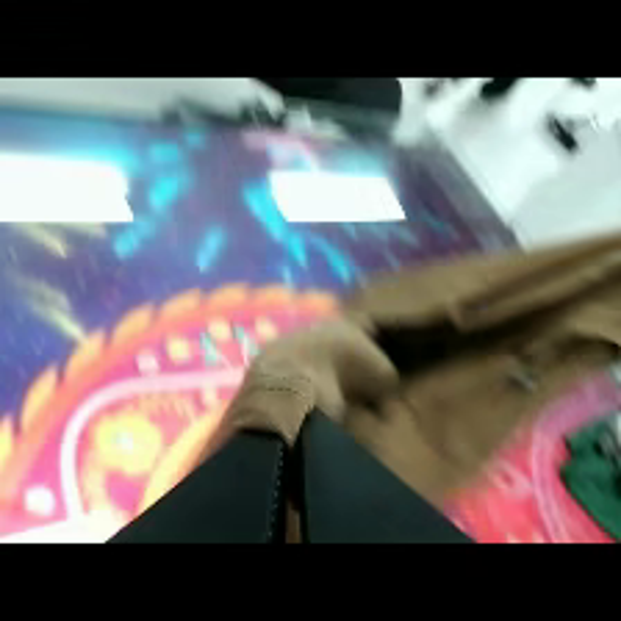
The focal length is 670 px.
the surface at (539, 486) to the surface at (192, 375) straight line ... 49.7 centimeters.
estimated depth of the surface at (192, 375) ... 71.4 centimeters.
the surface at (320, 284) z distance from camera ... 90.0 centimeters.
